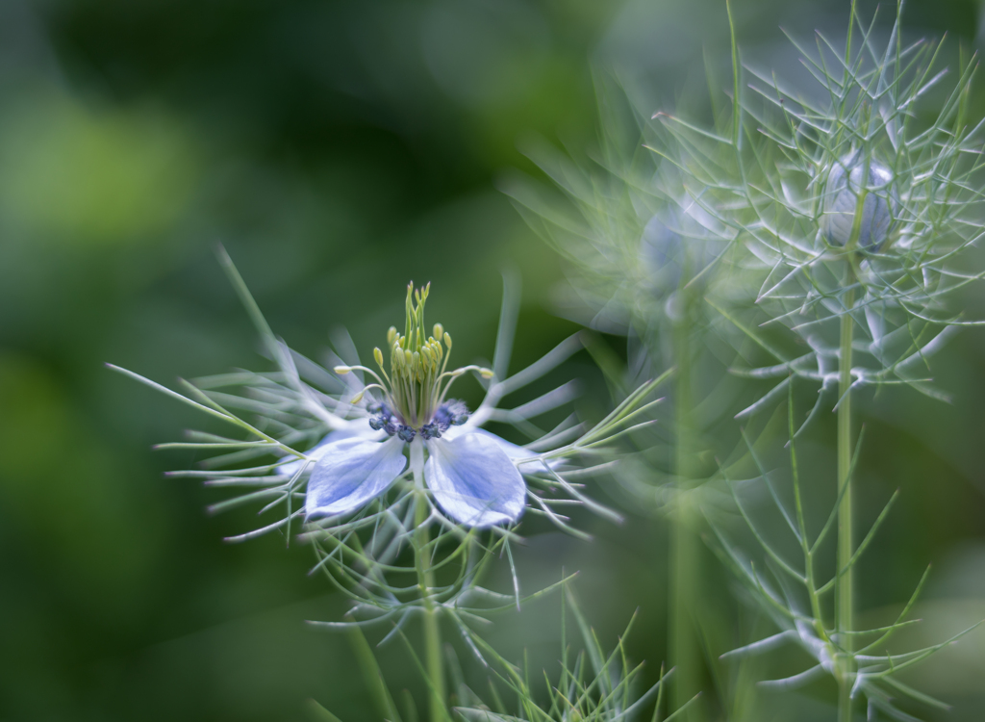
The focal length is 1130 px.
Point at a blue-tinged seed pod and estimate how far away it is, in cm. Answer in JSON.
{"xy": [848, 202], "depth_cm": 15.8}
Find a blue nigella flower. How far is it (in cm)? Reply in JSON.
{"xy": [412, 433], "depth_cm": 16.7}
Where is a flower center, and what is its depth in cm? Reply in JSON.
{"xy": [416, 376], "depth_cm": 17.3}
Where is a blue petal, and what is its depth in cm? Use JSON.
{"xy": [502, 445], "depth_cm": 16.6}
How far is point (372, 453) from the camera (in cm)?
15.9
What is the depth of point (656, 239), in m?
0.201
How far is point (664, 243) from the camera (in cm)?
20.0
